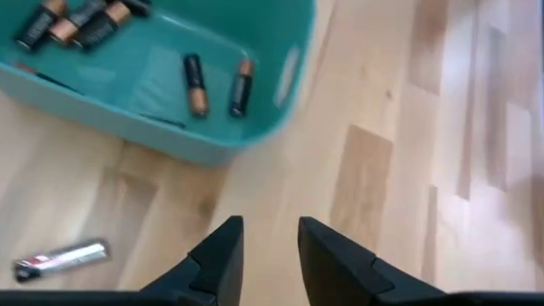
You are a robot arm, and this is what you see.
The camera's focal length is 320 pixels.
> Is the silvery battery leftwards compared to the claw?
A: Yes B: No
A: Yes
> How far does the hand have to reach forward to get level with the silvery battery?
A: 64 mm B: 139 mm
A: 64 mm
